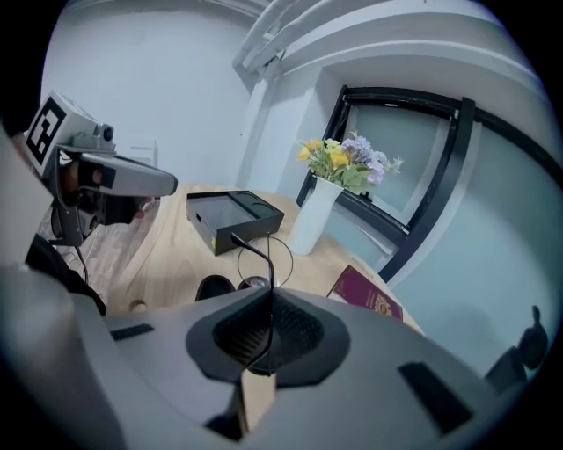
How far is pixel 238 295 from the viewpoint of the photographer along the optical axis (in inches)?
3.65

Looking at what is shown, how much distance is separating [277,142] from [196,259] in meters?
1.151

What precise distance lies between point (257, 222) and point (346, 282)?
0.282m

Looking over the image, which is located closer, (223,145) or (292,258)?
(292,258)

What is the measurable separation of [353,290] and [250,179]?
61.08 inches

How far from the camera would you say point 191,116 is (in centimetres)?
110.8

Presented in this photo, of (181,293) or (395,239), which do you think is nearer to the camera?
(181,293)

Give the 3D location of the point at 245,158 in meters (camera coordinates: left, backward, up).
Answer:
(0.371, -1.393, 0.740)

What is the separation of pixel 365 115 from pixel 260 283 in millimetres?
1320

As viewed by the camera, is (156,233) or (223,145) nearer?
(156,233)

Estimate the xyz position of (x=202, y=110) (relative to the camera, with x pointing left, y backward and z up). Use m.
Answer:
(0.874, -1.122, 1.311)

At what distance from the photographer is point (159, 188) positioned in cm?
10.2

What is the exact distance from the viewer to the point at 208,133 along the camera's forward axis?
1298 millimetres

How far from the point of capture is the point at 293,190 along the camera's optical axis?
1151mm

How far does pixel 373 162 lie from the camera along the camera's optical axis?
10.54 inches

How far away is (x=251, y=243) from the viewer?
0.385 meters

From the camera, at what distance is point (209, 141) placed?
53.85 inches

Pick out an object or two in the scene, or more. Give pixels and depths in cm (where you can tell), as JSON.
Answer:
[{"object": "wooden table", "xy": [168, 256], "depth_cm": 24.4}, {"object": "black glasses case", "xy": [215, 287]}]
